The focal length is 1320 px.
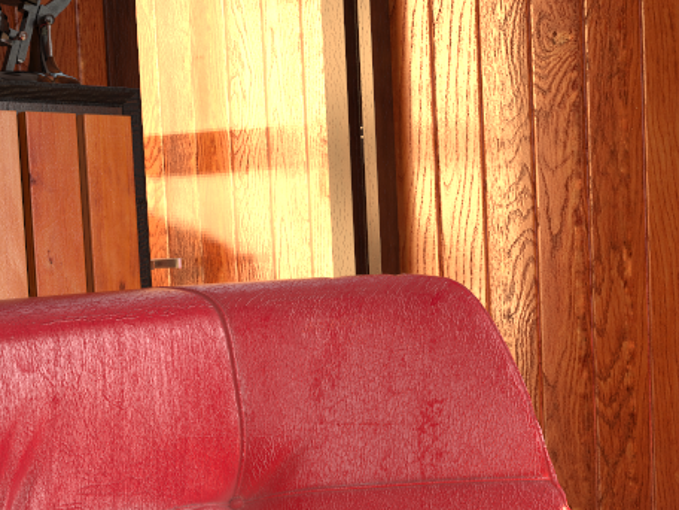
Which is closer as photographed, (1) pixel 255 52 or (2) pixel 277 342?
(2) pixel 277 342

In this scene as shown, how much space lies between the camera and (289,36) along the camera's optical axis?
287 cm

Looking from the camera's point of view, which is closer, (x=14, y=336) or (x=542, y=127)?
(x=14, y=336)

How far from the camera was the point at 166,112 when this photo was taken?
120 inches

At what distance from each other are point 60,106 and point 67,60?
0.39 metres

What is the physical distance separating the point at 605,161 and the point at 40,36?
3.58ft

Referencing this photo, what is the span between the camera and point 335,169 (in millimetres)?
2812

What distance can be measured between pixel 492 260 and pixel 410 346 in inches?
66.2

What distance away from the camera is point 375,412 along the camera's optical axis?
970 millimetres

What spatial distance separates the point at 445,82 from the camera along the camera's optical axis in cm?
270

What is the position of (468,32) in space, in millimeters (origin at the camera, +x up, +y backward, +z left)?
(441, -2656, -257)

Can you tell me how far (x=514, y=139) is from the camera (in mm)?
2593

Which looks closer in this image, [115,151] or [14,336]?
[14,336]

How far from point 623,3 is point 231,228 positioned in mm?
1014

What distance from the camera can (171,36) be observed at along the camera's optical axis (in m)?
3.04

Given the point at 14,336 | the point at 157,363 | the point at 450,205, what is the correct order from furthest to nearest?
the point at 450,205 > the point at 157,363 > the point at 14,336

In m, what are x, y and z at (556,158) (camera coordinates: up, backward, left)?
(0.18, -2.53, -0.41)

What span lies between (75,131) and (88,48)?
458mm

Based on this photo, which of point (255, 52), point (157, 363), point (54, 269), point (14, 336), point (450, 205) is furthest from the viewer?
point (255, 52)

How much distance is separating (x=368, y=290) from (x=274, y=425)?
0.12 meters

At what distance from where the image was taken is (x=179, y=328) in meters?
0.93

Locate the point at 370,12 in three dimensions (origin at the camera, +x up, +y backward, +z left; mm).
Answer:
(493, -2740, -63)

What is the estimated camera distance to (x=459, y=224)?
269cm
